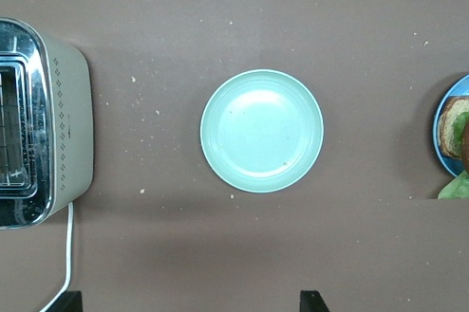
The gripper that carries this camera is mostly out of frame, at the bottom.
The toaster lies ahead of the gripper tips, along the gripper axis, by 28.6 cm.
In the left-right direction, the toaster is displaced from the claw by 24.7 cm left.
